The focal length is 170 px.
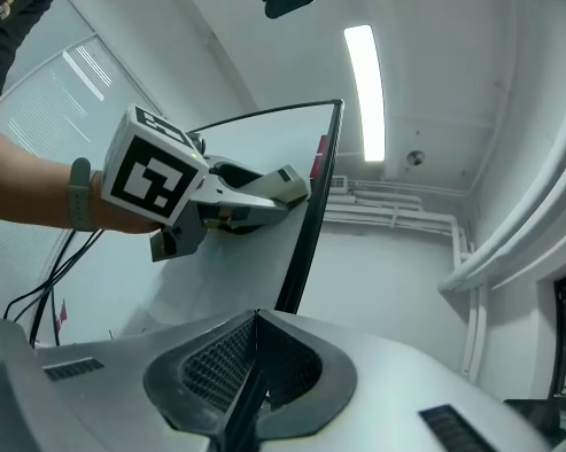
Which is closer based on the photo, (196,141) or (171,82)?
(196,141)

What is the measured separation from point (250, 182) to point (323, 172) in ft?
0.360

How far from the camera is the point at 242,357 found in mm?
83

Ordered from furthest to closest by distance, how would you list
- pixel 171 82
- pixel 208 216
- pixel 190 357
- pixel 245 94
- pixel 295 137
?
pixel 245 94, pixel 171 82, pixel 295 137, pixel 208 216, pixel 190 357

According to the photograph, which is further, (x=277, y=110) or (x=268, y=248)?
(x=277, y=110)

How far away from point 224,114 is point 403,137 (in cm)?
190.0

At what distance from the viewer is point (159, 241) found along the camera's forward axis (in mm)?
170

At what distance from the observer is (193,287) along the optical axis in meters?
0.214

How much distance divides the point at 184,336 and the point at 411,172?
8.042ft

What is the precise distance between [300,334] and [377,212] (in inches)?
95.71

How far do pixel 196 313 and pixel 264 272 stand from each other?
0.342 feet

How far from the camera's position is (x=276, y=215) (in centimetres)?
20.7

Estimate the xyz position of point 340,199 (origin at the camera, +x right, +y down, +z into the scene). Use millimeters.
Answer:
(793, -367, 2332)

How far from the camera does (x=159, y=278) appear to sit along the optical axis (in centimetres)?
23.7

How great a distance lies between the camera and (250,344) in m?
0.091

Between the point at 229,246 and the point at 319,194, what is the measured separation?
0.471 feet

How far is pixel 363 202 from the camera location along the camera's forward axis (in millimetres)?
2253

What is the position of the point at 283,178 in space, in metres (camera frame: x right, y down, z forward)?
(0.001, -0.060, 0.212)

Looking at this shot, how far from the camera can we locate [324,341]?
68mm

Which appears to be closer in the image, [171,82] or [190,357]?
[190,357]

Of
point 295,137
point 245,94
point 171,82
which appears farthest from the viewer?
point 245,94

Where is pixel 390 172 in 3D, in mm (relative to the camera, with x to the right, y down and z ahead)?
(1329, -640, 1915)

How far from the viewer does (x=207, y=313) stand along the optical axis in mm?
189
